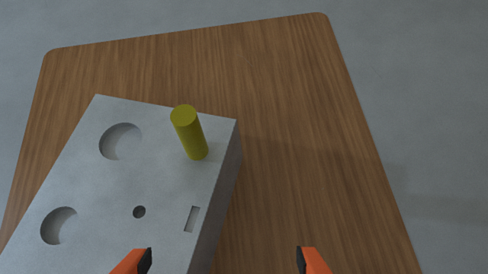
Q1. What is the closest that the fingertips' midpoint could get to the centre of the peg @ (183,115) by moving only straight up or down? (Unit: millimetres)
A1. 98

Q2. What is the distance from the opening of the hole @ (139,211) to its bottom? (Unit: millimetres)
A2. 9

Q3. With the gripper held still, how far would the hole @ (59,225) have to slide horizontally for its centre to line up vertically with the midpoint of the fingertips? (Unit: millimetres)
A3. 133

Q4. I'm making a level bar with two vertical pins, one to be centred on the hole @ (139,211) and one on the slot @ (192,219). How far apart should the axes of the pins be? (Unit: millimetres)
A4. 39

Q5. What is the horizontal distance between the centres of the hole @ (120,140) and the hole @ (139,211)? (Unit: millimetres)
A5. 65

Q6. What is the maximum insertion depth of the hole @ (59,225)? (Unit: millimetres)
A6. 6

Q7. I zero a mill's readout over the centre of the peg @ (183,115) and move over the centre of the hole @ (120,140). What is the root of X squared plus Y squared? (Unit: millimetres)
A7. 65

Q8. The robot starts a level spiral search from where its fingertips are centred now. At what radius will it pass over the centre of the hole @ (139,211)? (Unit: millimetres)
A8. 84

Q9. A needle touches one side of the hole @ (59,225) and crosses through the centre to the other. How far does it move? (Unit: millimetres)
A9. 28

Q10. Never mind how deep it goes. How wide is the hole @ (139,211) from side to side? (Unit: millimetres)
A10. 10

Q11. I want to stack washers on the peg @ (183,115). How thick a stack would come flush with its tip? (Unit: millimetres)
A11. 50

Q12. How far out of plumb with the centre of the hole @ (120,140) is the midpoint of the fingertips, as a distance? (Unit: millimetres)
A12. 142

